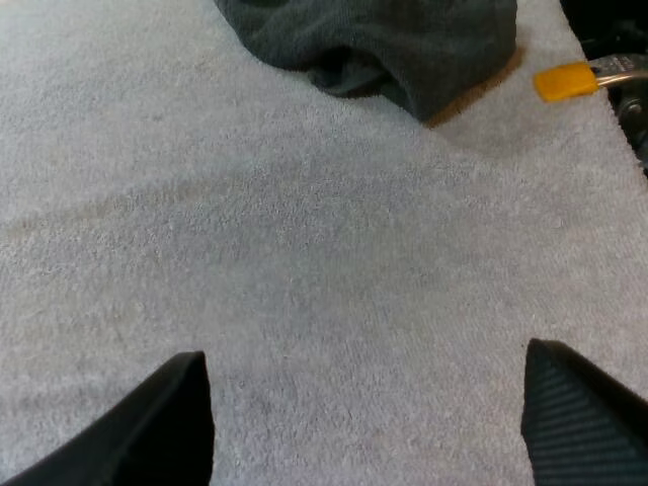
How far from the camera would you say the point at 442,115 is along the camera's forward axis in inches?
15.71

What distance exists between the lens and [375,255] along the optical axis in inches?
13.44

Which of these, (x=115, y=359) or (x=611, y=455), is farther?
(x=115, y=359)

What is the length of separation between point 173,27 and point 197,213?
0.223 m

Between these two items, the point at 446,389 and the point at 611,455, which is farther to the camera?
the point at 446,389

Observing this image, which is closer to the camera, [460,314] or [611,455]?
[611,455]

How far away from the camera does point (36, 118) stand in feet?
1.572

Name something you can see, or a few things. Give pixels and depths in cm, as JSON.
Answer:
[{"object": "crumpled towel", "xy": [385, 42], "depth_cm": 38.0}]

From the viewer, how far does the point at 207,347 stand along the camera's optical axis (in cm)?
32.4

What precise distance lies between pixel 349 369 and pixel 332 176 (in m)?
0.134

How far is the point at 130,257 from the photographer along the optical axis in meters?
0.373

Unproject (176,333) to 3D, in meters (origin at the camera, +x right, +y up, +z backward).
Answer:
(-0.083, -0.043, -0.333)

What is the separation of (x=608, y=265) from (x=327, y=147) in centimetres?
18.4

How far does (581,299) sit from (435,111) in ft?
0.507

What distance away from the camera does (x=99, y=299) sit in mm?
357

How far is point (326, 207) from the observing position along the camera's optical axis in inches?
14.57

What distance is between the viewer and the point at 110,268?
1.214ft

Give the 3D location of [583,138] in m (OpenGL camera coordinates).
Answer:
(0.149, 0.068, -0.366)
